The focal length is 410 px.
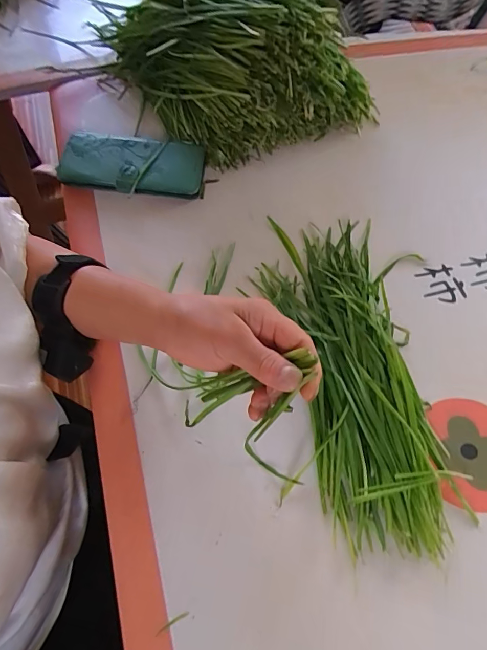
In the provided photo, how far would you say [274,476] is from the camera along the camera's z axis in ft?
1.118

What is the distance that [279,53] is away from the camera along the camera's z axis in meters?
0.433

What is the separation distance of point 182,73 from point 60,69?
0.651 ft

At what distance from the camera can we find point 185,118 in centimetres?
48.9

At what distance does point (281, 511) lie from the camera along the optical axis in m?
0.330

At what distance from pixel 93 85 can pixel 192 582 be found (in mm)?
592

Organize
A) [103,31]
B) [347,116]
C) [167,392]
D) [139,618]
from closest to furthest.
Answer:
[139,618]
[167,392]
[347,116]
[103,31]

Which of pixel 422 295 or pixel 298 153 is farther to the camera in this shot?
pixel 298 153

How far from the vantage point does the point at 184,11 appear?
465 millimetres

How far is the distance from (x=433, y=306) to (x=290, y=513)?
0.255 metres

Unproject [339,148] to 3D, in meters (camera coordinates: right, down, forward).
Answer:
(0.125, -0.230, 0.532)

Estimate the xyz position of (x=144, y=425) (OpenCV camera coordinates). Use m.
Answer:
(-0.086, 0.087, 0.357)

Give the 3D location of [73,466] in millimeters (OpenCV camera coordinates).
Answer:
(-172, 143, 414)

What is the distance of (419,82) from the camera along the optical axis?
1.947ft

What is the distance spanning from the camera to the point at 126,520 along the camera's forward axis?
0.324 m

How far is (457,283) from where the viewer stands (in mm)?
441

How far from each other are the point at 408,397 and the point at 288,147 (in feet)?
1.116

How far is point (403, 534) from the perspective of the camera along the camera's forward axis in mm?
316

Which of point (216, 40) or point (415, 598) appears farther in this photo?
point (216, 40)

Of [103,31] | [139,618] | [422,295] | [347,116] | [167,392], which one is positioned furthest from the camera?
[103,31]

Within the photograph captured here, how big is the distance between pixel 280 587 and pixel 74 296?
278mm

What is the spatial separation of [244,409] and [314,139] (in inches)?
14.44

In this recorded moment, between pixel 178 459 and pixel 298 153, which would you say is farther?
pixel 298 153
